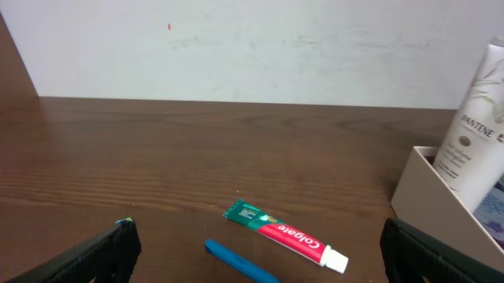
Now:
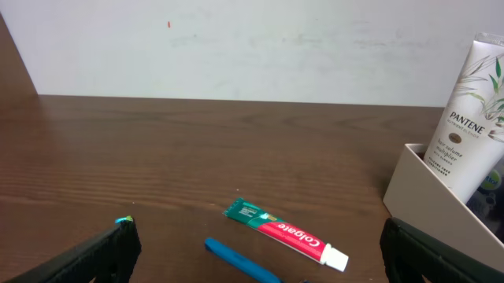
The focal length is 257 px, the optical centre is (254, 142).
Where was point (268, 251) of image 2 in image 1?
[268, 253]
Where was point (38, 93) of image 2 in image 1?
[39, 94]
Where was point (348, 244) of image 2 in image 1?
[349, 246]
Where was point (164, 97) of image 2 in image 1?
[164, 99]
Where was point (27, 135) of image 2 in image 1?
[27, 136]
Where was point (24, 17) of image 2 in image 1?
[24, 18]
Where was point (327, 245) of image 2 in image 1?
[327, 247]
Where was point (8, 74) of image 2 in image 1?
[7, 75]
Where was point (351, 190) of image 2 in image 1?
[351, 192]
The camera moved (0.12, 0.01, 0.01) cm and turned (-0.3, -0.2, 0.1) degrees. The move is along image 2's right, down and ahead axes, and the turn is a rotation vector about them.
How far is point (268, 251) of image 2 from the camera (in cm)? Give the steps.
Same point in image 1: (268, 253)
Lens distortion: small
Corrected for the turn = (268, 253) rotated by (0.3, 0.2, -0.1) degrees = (269, 251)
Disparity in x = 269 - 268 = 1 px, too small to triangulate
Estimated depth ≈ 27.4 cm
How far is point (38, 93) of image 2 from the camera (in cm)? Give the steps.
Same point in image 1: (39, 94)
Lens distortion: small
Corrected for the turn = (39, 94) rotated by (0.3, 0.2, -0.1) degrees = (40, 93)
Disparity in x = 40 - 38 = 2 px, too small to triangulate
Estimated depth ≈ 62.5 cm
